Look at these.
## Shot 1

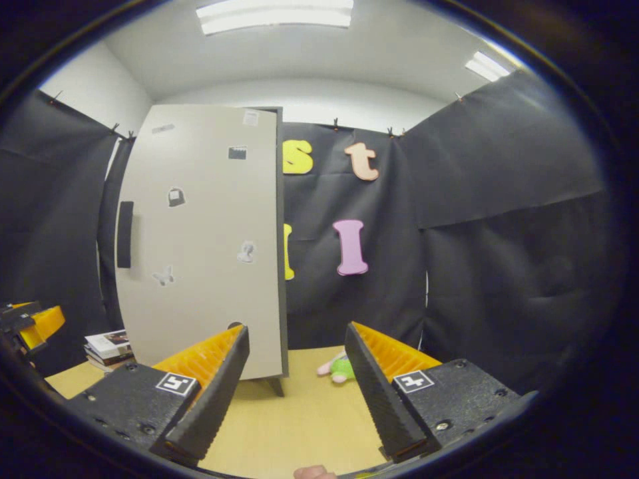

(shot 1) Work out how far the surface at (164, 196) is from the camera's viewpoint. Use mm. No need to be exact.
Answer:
292 mm
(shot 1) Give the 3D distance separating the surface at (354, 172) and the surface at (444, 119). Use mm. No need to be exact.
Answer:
628 mm
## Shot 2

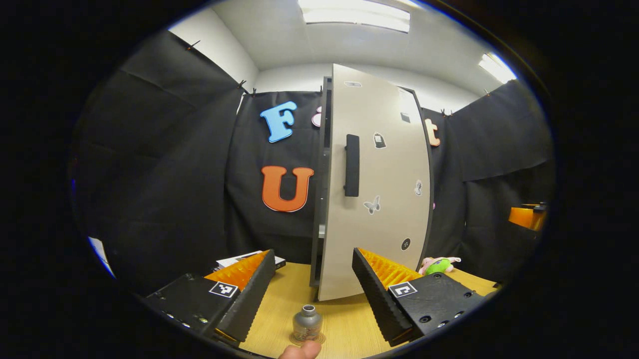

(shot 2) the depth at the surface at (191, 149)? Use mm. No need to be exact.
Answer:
624 mm
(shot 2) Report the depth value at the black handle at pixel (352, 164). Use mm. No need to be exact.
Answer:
308 mm
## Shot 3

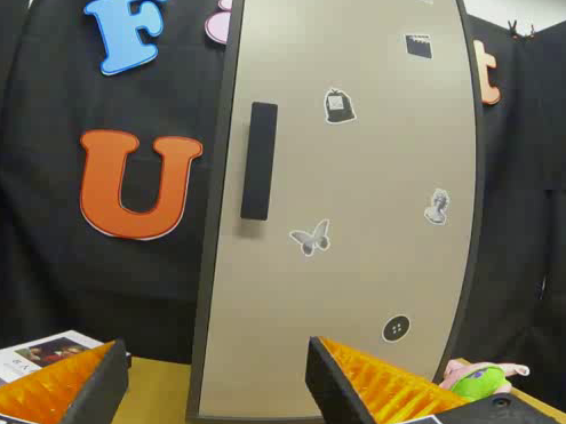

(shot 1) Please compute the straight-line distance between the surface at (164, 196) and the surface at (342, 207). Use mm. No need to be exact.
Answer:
860 mm
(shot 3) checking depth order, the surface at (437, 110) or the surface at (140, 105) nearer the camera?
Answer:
the surface at (437, 110)
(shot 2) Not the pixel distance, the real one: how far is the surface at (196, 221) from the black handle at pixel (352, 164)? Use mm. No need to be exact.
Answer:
830 mm
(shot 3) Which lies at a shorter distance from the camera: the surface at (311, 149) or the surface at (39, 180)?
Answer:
the surface at (311, 149)
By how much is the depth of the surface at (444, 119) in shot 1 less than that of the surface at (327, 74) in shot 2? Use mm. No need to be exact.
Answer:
642 mm
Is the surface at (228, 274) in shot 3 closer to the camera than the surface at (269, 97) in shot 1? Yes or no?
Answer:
yes
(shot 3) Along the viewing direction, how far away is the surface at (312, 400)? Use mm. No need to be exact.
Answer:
443 mm
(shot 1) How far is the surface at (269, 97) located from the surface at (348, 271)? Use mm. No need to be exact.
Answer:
1400 mm
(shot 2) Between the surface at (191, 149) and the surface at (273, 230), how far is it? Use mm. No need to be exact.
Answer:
678 mm
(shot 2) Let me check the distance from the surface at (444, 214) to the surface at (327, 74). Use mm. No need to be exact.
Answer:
1903 mm
